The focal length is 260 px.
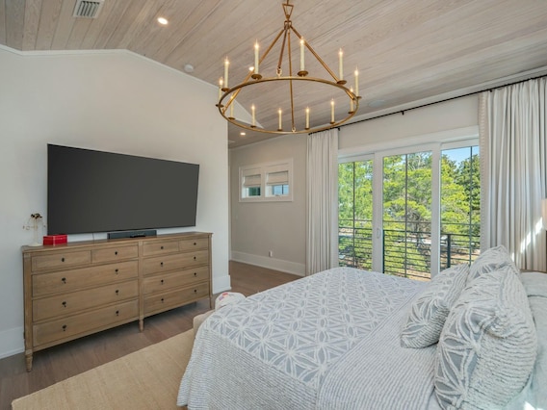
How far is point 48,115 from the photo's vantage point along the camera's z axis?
8.77ft

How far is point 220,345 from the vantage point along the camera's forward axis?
1.39 metres

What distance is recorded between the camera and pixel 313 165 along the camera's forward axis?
15.3 feet

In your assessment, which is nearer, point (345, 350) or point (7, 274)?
point (345, 350)

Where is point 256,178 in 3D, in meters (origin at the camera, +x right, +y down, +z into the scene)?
(-0.37, -0.60, 5.92)

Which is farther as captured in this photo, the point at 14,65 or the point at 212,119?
the point at 212,119

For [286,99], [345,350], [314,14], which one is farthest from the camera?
[286,99]

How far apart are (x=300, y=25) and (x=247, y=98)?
1.77 m

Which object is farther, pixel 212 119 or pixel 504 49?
pixel 212 119

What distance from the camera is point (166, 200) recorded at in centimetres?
336

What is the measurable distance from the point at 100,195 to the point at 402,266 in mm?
3976

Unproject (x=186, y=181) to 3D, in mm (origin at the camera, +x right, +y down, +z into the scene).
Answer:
(-1162, -317, 3529)

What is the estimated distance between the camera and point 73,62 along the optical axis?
9.21ft

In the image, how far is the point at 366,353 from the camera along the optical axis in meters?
1.14

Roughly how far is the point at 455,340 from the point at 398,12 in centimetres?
250

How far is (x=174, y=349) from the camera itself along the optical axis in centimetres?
241

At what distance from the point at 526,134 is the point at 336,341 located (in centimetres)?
313

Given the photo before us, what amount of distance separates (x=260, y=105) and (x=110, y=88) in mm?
1989

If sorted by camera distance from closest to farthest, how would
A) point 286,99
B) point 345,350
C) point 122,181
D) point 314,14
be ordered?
point 345,350, point 314,14, point 122,181, point 286,99

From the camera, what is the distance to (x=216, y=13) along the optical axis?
93.8 inches

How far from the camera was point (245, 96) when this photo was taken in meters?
4.01

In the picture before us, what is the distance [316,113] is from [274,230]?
252cm

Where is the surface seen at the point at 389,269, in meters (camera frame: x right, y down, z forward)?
(1.78, 0.98, 3.89)
